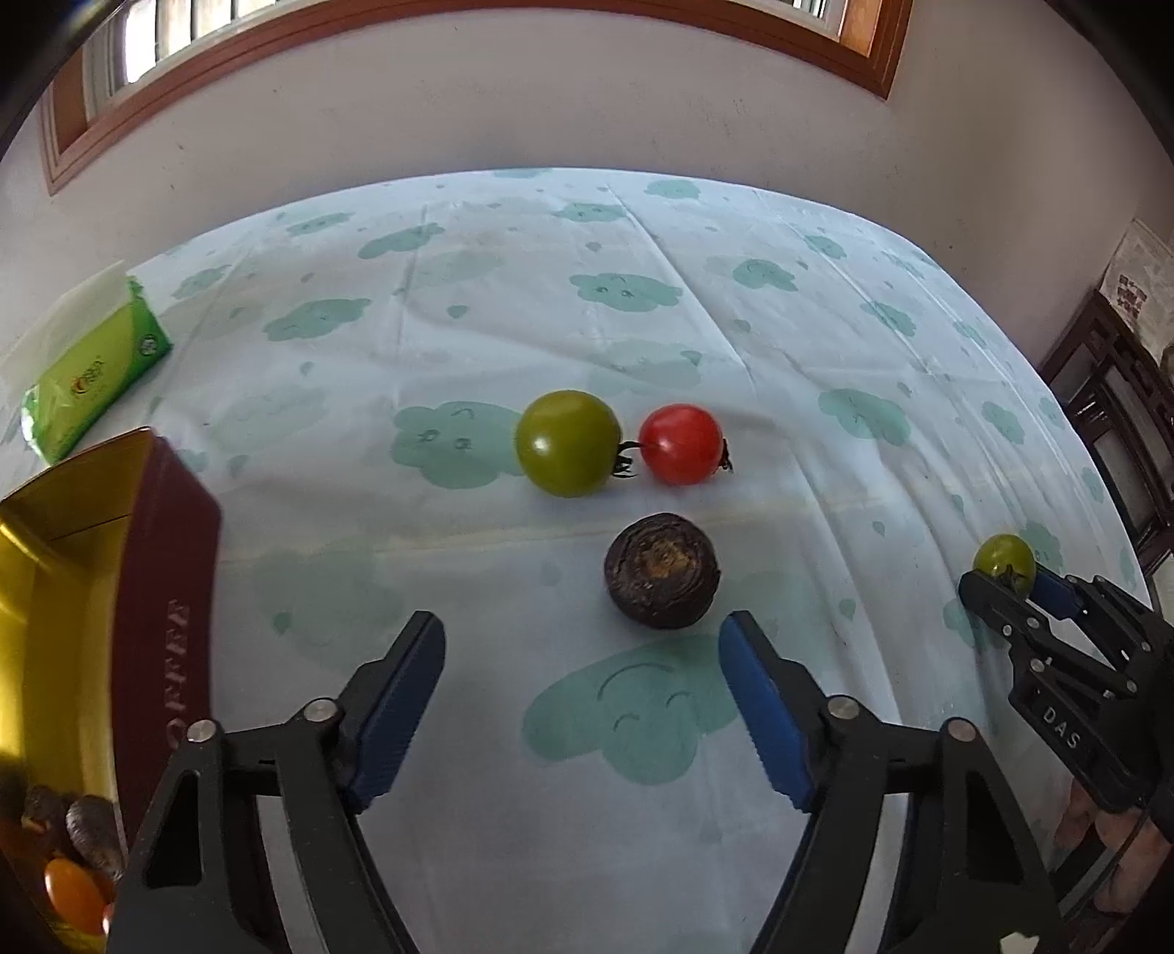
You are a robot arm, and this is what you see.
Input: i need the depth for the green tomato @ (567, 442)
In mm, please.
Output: 145 millimetres
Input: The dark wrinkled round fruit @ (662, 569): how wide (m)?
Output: 0.036 metres
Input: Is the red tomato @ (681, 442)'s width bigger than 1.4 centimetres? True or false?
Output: True
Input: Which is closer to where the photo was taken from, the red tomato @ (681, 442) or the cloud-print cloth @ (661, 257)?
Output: The red tomato
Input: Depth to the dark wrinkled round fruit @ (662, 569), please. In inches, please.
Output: 5.2 inches
